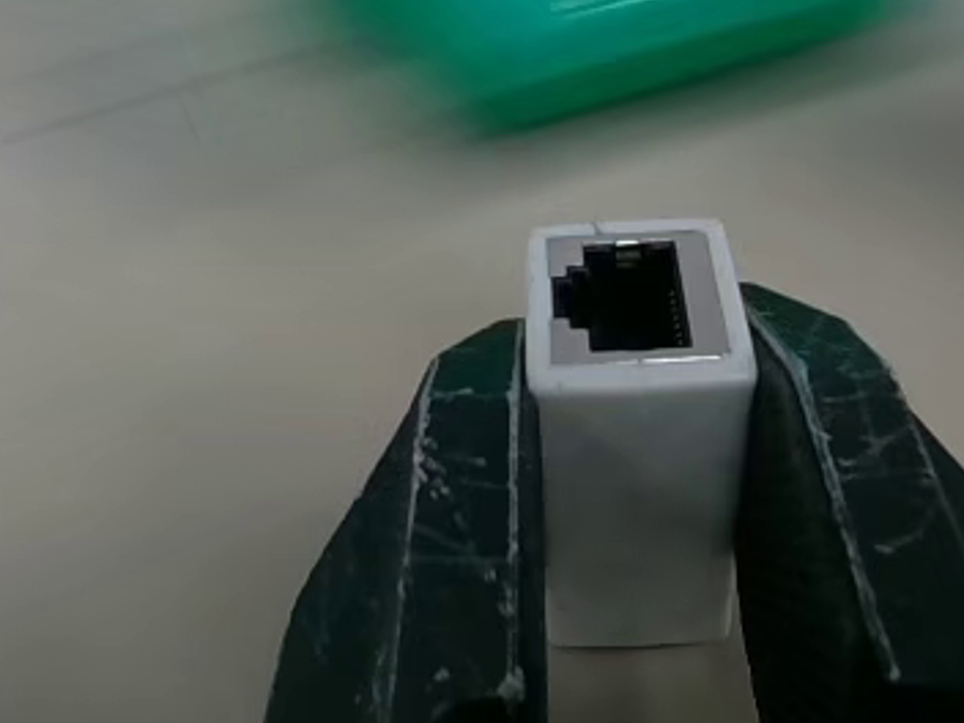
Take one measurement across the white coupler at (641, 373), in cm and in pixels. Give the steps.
Actual size ≈ 3.7 cm
Edges: (634, 222), (656, 646)
Size in pixels = √((656 - 634)² + (646 - 222)²) = 425 px
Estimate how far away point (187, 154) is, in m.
0.170
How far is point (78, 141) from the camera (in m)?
0.174
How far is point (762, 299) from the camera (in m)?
0.089
